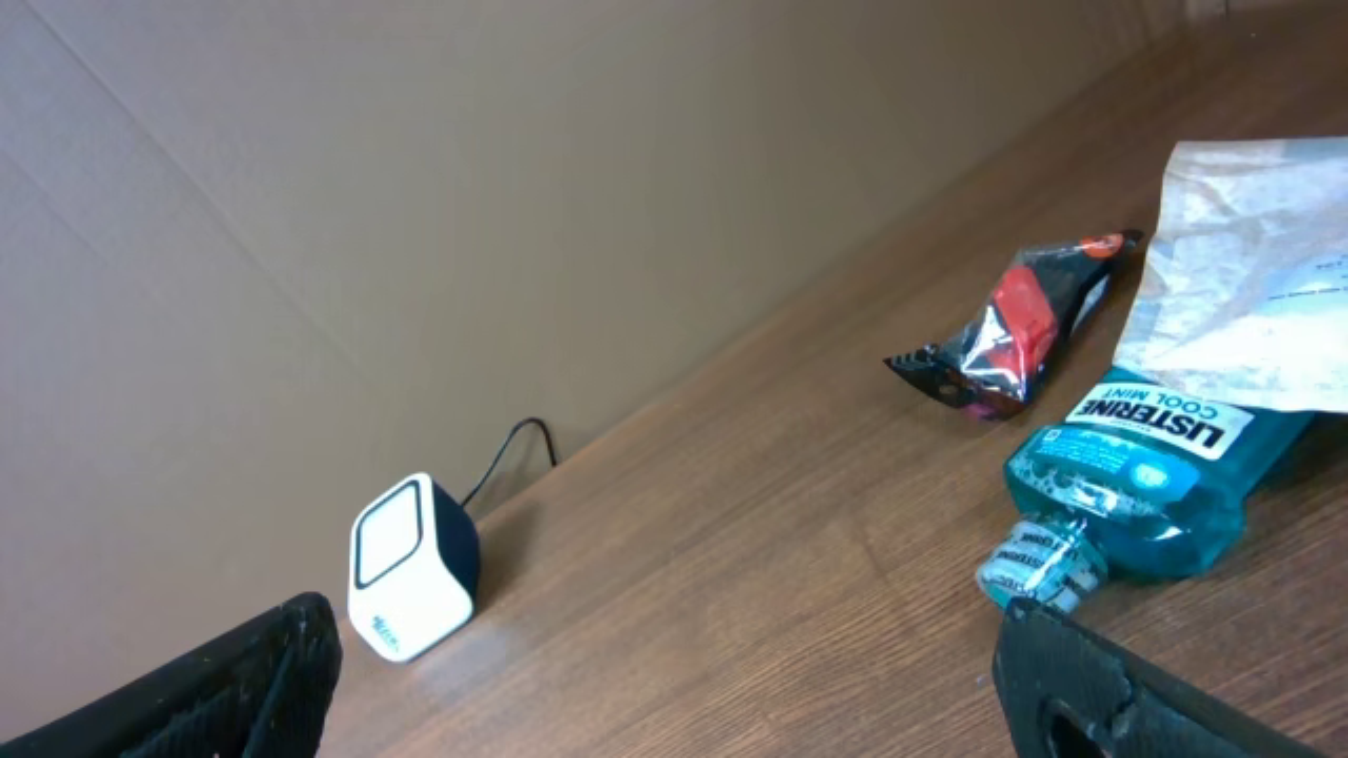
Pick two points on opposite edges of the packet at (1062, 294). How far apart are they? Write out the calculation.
Physical span ~ 13.9 cm
Edges: (936, 398), (1138, 232)
Span in the image = sqrt((1138 - 936)**2 + (398 - 232)**2) = 261 px
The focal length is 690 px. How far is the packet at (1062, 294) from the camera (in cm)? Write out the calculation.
Depth = focal length * physical span / span in the image = 690 * 13.9 / 261 = 36.7 cm
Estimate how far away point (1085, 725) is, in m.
0.08
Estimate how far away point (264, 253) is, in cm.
56.4
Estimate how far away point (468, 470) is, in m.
0.66
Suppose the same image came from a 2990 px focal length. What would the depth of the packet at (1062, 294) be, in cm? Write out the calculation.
Depth = focal length * physical span / span in the image = 2990 * 13.9 / 261 = 159.2 cm
